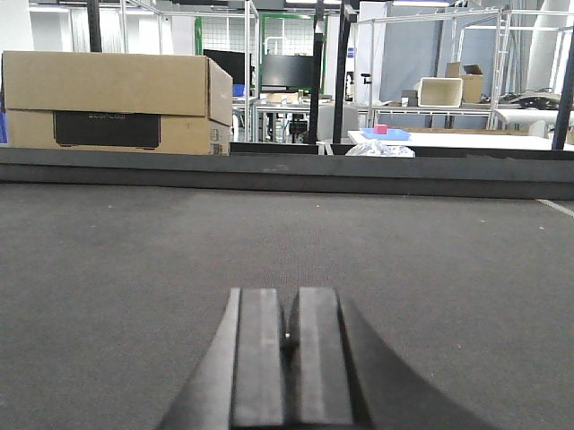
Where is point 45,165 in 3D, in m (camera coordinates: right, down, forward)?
(-0.535, -0.080, 1.007)

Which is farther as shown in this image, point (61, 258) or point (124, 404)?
point (61, 258)

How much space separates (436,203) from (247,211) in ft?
1.265

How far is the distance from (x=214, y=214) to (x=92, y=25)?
148.1 centimetres

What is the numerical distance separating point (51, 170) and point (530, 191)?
104.7cm

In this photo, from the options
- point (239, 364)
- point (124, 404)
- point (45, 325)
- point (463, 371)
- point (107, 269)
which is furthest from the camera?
point (107, 269)

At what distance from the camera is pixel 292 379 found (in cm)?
8.6

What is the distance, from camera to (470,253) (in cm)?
65.4

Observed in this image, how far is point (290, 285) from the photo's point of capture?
0.547 meters

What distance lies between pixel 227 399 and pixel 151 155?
3.127 feet

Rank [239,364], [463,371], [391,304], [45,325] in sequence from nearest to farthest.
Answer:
[239,364], [463,371], [45,325], [391,304]

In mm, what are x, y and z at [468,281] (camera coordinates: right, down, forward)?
(230, 102, 565)

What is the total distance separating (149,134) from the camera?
99.8 cm

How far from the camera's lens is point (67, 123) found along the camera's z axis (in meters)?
1.004

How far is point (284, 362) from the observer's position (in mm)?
90

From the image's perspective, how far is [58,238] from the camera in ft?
2.239

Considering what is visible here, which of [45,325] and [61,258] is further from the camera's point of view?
[61,258]

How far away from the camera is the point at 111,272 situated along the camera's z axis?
571mm

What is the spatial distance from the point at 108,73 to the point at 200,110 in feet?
0.696

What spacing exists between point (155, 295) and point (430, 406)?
481 mm

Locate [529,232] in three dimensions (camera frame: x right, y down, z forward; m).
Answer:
(0.407, 0.053, 0.749)

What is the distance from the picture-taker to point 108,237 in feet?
2.267

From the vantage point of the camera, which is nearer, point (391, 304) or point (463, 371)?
point (463, 371)
